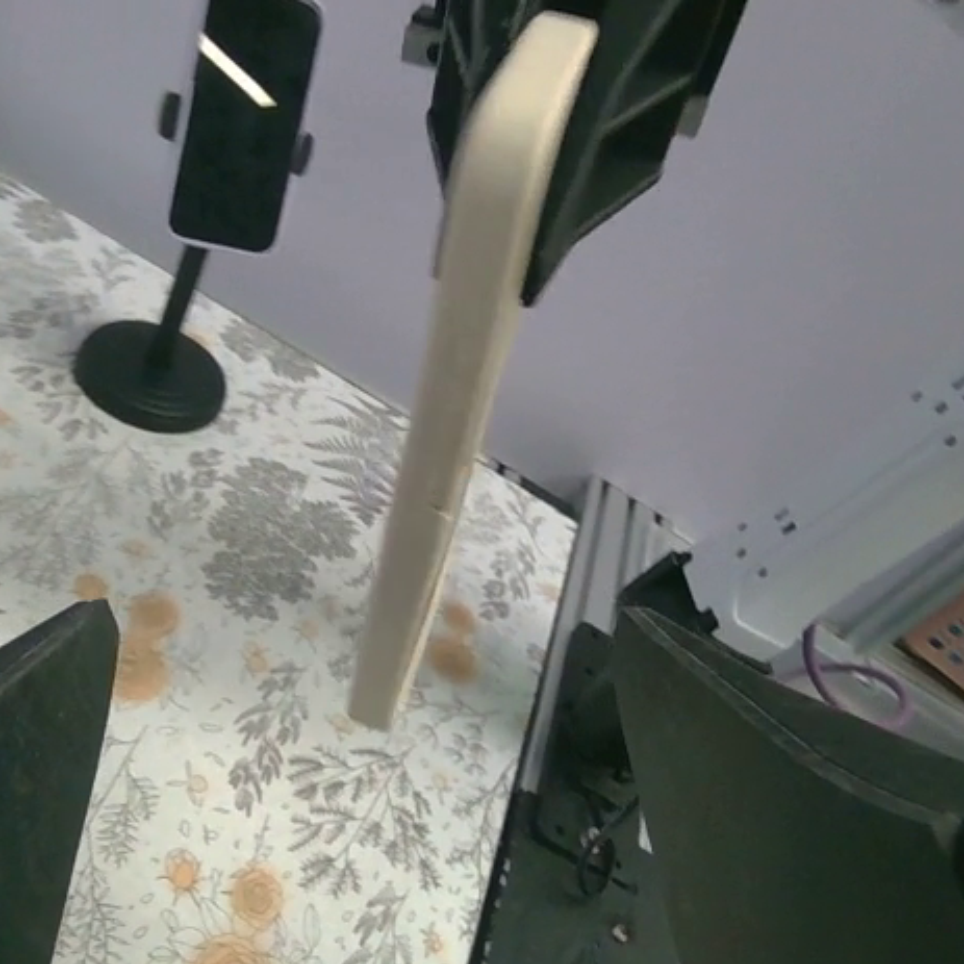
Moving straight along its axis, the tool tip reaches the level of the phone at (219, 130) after 42 cm.
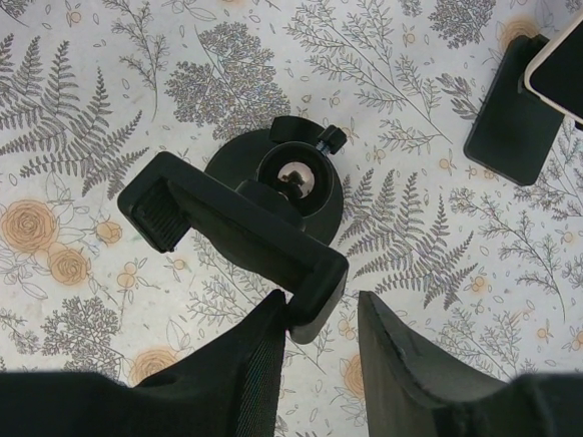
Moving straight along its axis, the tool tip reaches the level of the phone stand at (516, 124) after 23 cm.
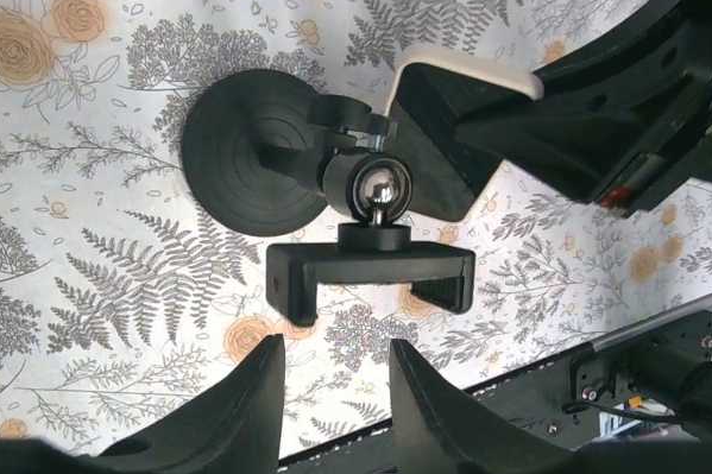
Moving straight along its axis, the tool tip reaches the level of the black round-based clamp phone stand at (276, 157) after 20 cm.
